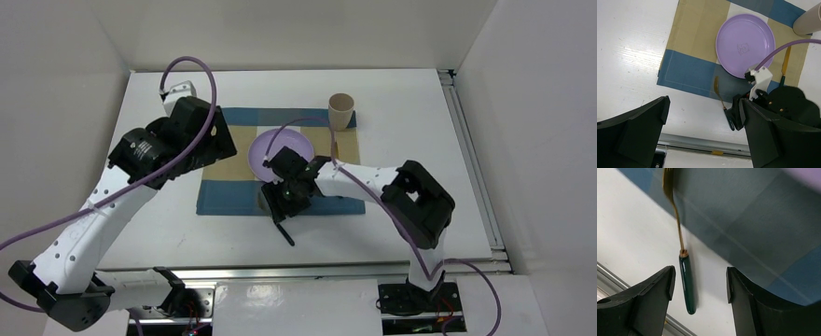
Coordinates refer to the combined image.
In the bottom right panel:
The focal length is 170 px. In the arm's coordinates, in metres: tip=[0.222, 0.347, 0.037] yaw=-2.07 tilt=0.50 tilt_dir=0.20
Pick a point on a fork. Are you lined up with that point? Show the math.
Fork: pixel (686, 280)
Spot straight below the gripper: (707, 259)
Error right in the image ≈ -0.021 m
Error up in the image ≈ -0.028 m
Image right, in the arm's axes = (cos(yaw), sin(yaw)) = (cos(-2.07), sin(-2.07)) = (-0.479, -0.878)
Image up, in the arm's axes = (-sin(yaw), cos(yaw)) = (0.878, -0.479)
Move = error right × image right + error up × image up = -0.021 × (-0.479, -0.878) + (-0.028) × (0.878, -0.479) = (-0.015, 0.032) m
Target = tip + move = (0.222, 0.347) + (-0.015, 0.032) = (0.207, 0.379) m
Distance to move = √((-0.015)² + 0.032²) = 0.035 m
Lined up (within 0.02 m)? 0.035 ≥ 0.02, so no
